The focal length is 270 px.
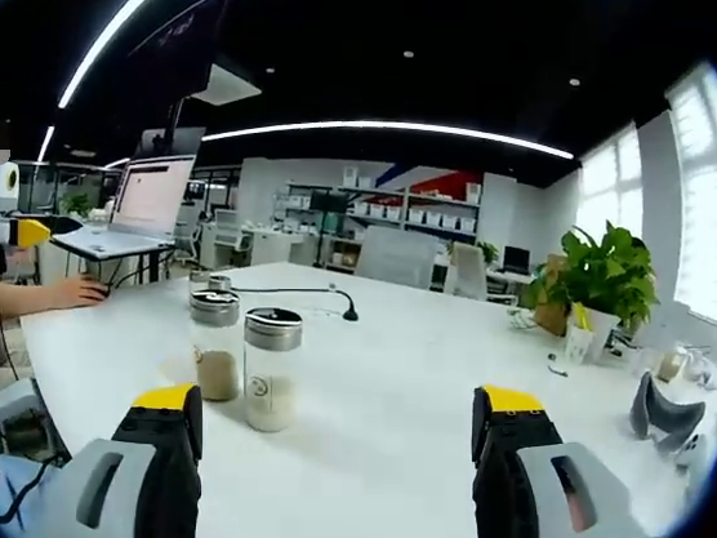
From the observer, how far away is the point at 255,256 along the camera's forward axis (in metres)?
3.611

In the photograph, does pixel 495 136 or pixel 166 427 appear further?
pixel 495 136

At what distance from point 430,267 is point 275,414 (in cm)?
139.7

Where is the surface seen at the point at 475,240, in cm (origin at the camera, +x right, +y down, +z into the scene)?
(218.6, -52.3, 475.5)

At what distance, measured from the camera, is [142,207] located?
0.607 metres

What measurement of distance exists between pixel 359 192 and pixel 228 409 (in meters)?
5.449

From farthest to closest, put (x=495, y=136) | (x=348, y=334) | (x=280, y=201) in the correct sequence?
(x=280, y=201) > (x=495, y=136) > (x=348, y=334)

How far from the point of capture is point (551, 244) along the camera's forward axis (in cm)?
385.1

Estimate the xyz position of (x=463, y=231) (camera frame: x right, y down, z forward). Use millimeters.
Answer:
(1971, -692, 4807)

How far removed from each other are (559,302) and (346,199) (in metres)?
3.812

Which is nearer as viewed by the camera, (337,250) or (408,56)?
(408,56)

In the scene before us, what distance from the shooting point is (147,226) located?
0.599 metres

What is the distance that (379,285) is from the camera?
3.698ft

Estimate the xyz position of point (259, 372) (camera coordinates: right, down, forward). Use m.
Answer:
(-0.089, 0.096, 0.226)

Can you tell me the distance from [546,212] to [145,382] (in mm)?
5675

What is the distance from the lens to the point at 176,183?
604 millimetres

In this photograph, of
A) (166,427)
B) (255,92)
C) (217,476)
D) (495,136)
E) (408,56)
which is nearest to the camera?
(166,427)

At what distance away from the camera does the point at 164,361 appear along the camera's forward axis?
298 millimetres

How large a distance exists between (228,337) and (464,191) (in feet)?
17.509

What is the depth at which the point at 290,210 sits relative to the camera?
5.392 m

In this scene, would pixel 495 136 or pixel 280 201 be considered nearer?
pixel 495 136

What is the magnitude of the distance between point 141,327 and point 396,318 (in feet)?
1.975

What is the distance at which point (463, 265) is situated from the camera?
2.053 meters
